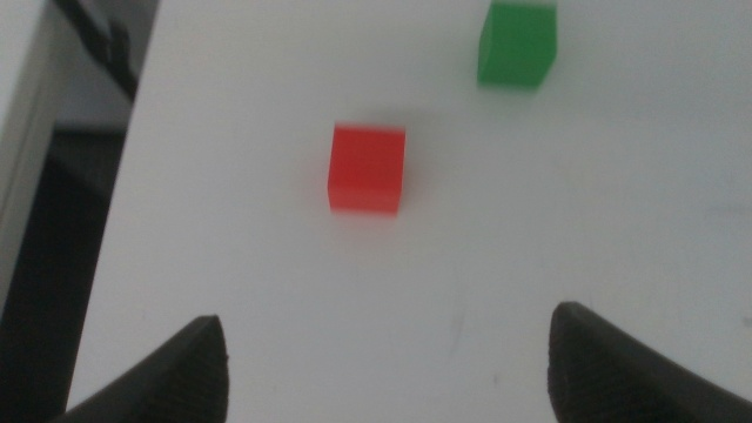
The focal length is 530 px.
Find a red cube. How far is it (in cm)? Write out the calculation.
Pixel: (367, 169)
Opposite edges: (329, 166), (403, 172)
Size in pixels = √((403 - 329)² + (172 - 166)²) = 74 px
Physical size ≈ 4.9 cm
Distance from the camera = focal length · physical size / size in pixels = 530 · 4.9 / 74 = 35.1 cm
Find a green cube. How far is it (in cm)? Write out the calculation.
Pixel: (518, 46)
Opposite edges: (479, 43), (556, 47)
Size in pixels = √((556 - 479)² + (47 - 43)²) = 77 px
Physical size ≈ 6.0 cm
Distance from the camera = focal length · physical size / size in pixels = 530 · 6.0 / 77 = 41.3 cm
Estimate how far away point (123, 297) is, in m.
0.375
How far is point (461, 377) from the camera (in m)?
0.362
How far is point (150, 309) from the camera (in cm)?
37.3
